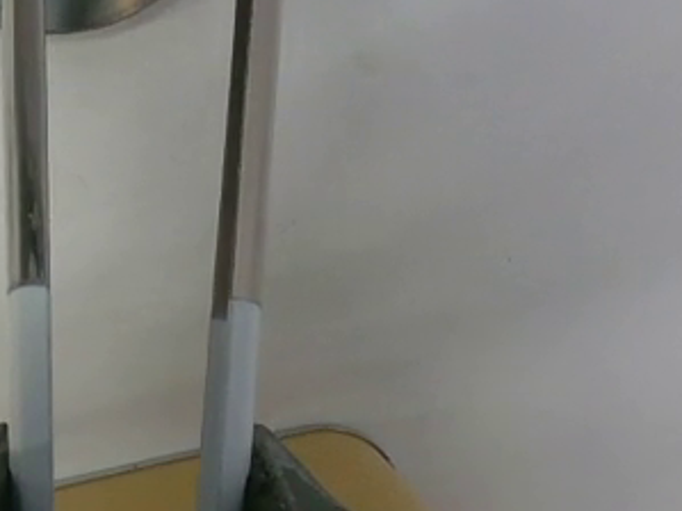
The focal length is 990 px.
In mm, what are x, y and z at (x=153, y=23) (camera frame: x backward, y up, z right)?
(-192, 45, -37)

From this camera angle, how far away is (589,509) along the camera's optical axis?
0.853 ft

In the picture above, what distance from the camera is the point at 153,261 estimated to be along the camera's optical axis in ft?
0.672

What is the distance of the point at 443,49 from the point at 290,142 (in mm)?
37

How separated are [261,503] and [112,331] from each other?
10.1 centimetres

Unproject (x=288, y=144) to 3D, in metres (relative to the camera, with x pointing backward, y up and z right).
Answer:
(-0.208, 0.023, -0.012)

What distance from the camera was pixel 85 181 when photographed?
196 millimetres

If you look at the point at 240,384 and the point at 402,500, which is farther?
the point at 402,500

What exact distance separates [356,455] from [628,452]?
0.248 feet

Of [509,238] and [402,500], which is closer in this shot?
[402,500]

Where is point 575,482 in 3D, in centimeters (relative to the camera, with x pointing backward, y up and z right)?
(-25.6, -5.7, 5.7)

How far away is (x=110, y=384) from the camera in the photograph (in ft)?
0.684

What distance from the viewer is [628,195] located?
23.8 cm

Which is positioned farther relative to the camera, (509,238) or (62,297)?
(509,238)

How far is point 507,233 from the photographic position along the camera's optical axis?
23.1 centimetres

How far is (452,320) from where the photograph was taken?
9.14 inches

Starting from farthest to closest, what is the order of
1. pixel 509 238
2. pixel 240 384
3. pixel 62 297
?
pixel 509 238 → pixel 62 297 → pixel 240 384

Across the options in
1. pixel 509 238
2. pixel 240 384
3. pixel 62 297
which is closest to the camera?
pixel 240 384

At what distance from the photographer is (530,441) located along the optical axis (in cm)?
24.8

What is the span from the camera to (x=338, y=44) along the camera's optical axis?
20.6 cm

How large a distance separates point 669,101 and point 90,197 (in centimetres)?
12.8

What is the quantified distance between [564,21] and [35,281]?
0.142 m
